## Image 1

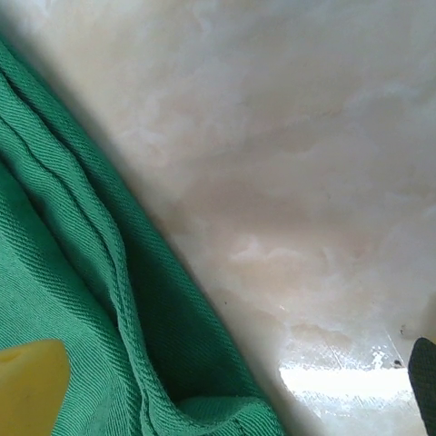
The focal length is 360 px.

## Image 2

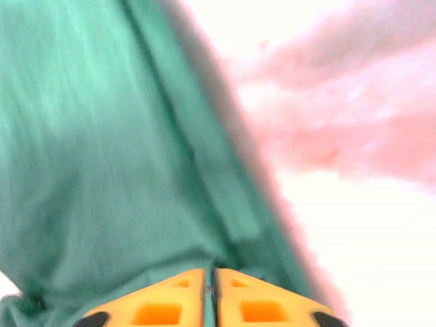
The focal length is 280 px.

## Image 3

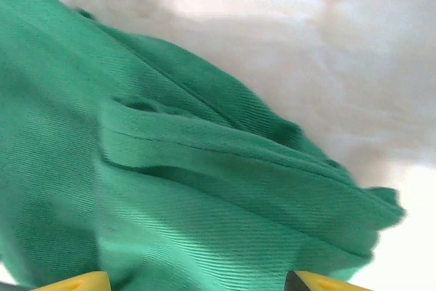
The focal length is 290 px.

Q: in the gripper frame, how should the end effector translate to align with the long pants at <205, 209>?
0.3 cm right and 0.9 cm up
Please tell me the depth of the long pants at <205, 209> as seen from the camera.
about 11.7 cm
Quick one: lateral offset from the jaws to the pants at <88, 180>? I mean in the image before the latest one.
9.3 cm left
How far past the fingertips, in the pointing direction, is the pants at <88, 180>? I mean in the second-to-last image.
about 12.4 cm
